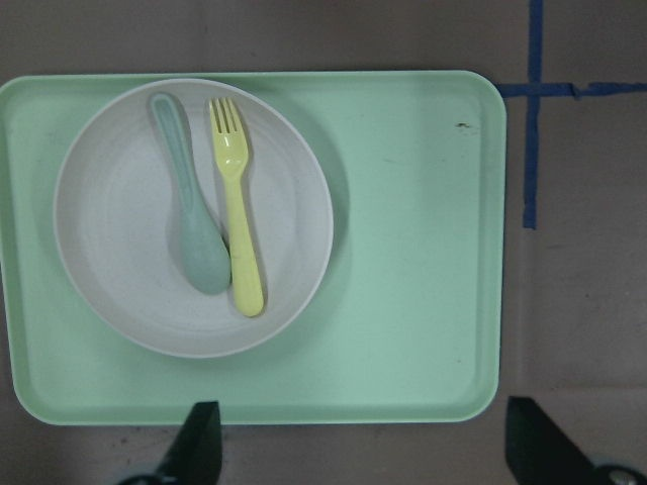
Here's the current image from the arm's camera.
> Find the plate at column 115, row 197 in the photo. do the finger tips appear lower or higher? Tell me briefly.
The finger tips are lower in the photo.
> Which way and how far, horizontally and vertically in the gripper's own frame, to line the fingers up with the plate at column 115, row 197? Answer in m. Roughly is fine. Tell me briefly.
It's 0.16 metres left and 0.07 metres up.
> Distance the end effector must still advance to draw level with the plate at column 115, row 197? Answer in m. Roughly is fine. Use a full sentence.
Along the tool axis, the plate at column 115, row 197 sits beyond the tool tip by 0.17 metres.
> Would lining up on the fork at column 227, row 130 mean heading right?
Nope
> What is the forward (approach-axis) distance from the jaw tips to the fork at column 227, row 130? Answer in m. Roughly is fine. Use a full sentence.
To be level with the fork at column 227, row 130, the gripper must still advance 0.16 metres.
